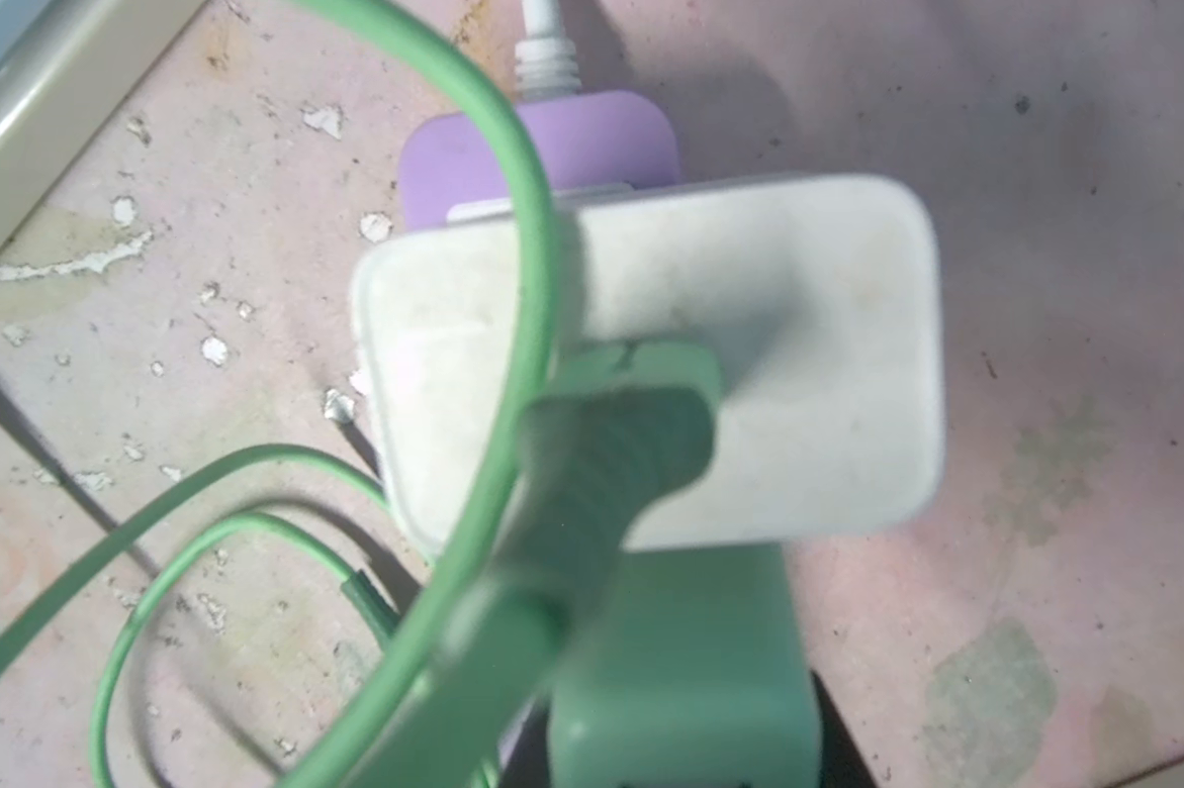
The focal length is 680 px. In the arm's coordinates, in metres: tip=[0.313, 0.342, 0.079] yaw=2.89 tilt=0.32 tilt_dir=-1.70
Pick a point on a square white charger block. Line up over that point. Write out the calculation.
Square white charger block: pixel (788, 274)
Spot straight below the gripper: (669, 700)
Offset right in the image ≈ 0.012 m
Offset up in the image ≈ 0.058 m
Image right, in the arm's axes = (cos(yaw), sin(yaw)) = (cos(2.89), sin(2.89)) = (-0.969, 0.249)
Image up, in the arm's axes = (-sin(yaw), cos(yaw)) = (-0.249, -0.969)
Move = offset right × image right + offset up × image up = 0.012 × (-0.969, 0.249) + 0.058 × (-0.249, -0.969) = (-0.026, -0.053) m
New position = tip + move = (0.313, 0.342) + (-0.026, -0.053) = (0.287, 0.289) m
Distance to move = √((-0.026)² + (-0.053)²) = 0.059 m
Lined up already (within 0.02 m)? 0.059 ≥ 0.02, so no
